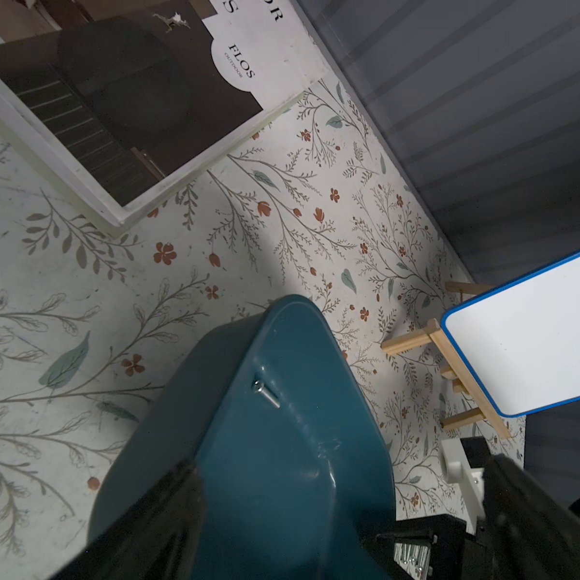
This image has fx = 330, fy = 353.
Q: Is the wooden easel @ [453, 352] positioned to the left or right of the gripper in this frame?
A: From what I can see, right.
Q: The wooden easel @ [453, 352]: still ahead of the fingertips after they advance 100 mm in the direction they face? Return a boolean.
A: True
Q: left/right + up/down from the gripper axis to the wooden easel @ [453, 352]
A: You'd move 131 mm to the right and 141 mm down.
